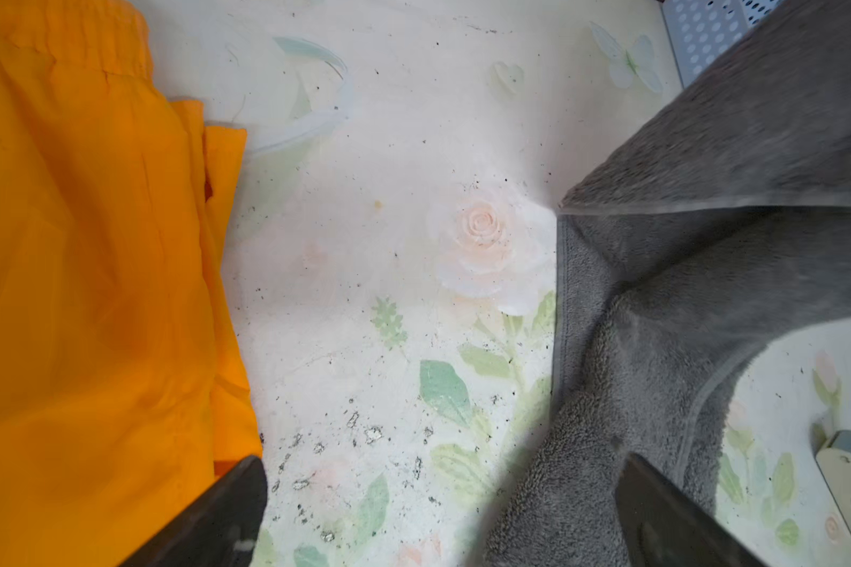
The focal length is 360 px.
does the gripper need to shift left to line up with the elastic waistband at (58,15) Yep
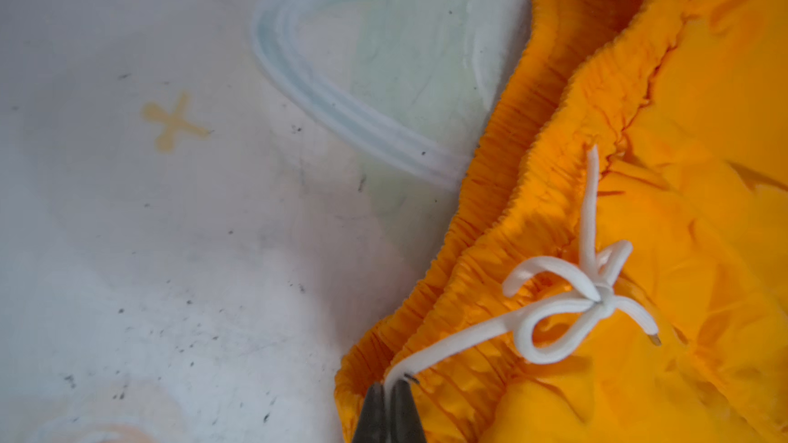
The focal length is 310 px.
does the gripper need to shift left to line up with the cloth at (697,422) Nope
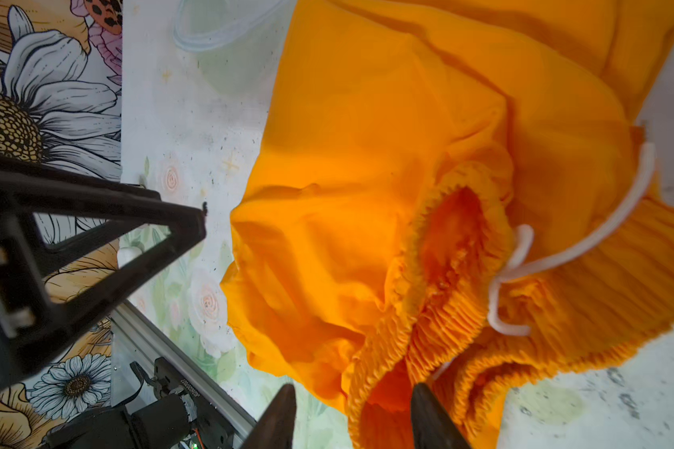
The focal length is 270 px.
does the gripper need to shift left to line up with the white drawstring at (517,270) Nope
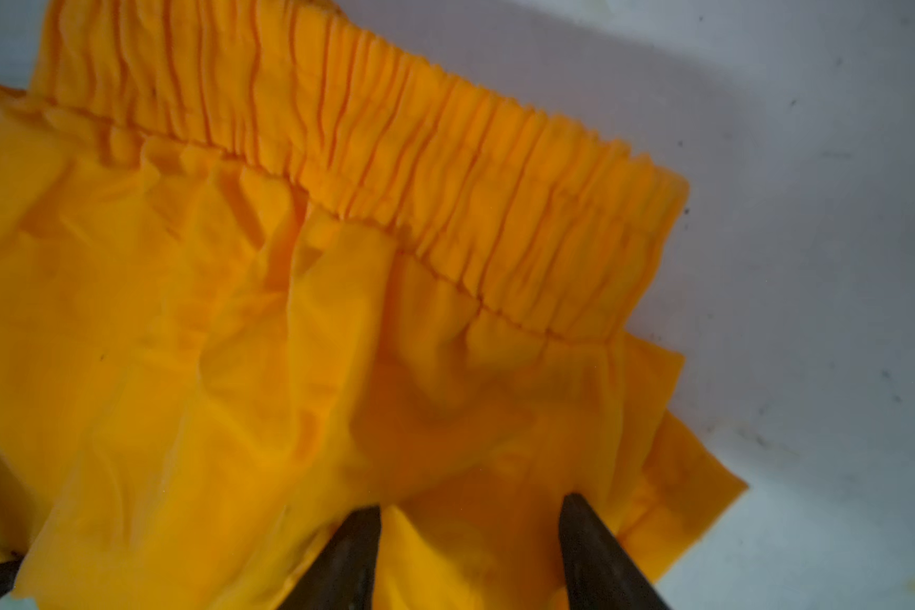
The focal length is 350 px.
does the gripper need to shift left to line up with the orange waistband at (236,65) Yep
